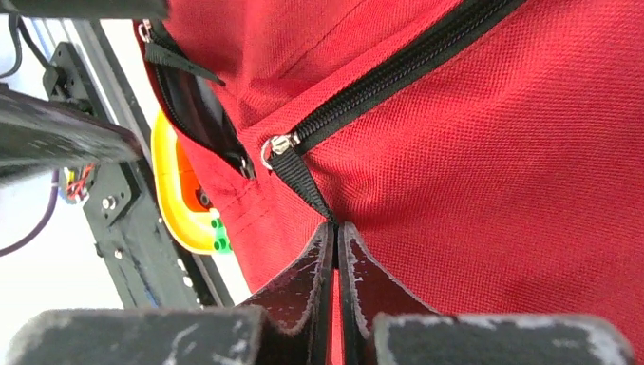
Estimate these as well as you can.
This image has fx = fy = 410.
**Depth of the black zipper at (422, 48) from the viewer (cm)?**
11.8 cm, roughly.

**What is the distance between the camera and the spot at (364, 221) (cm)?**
14.2 cm from the camera.

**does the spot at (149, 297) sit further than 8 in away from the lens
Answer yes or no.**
Yes.

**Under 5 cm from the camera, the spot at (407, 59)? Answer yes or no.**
No.

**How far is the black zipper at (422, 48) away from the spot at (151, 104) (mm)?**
roughly 326 mm

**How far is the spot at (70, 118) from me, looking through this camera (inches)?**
4.7 in.

